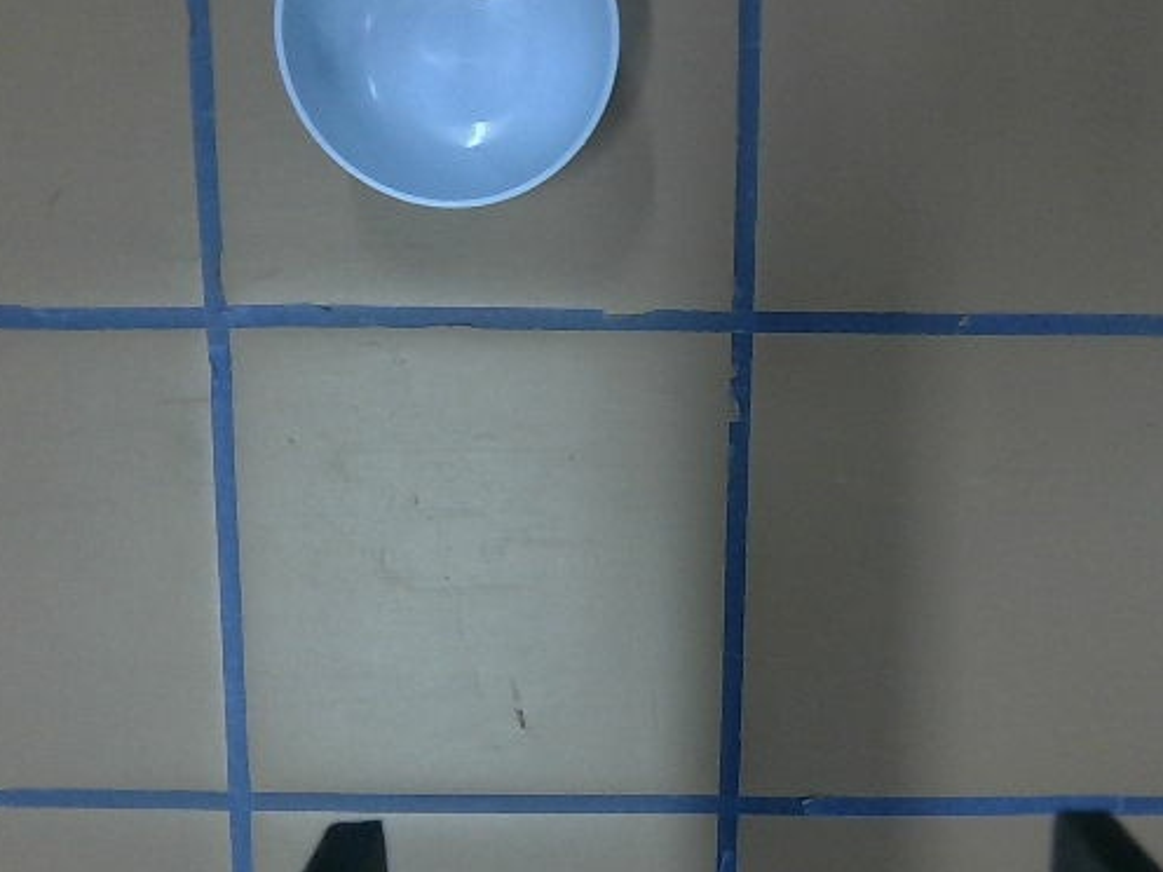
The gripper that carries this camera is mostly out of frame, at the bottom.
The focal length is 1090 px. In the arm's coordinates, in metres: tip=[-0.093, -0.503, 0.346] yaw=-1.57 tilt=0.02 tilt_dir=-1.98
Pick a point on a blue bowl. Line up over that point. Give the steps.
Blue bowl: pixel (446, 10)
Going straight down, the gripper lands at: (646, 480)
Offset right in the picture ≈ -0.082 m
Offset up in the picture ≈ 0.209 m
Picture right, in the arm's axes = (cos(yaw), sin(yaw)) = (cos(-1.57), sin(-1.57)) = (0.001, -1.000)
Picture up, in the arm's axes = (-sin(yaw), cos(yaw)) = (1.000, 0.001)
Move = offset right × picture right + offset up × picture up = -0.082 × (0.001, -1.000) + 0.209 × (1.000, 0.001) = (0.209, 0.082) m
New position = tip + move = (-0.093, -0.503) + (0.209, 0.082) = (0.116, -0.421) m
Distance to move = √(0.209² + 0.082²) = 0.225 m
Already lined up (within 0.02 m)? 0.225 ≥ 0.02, so no
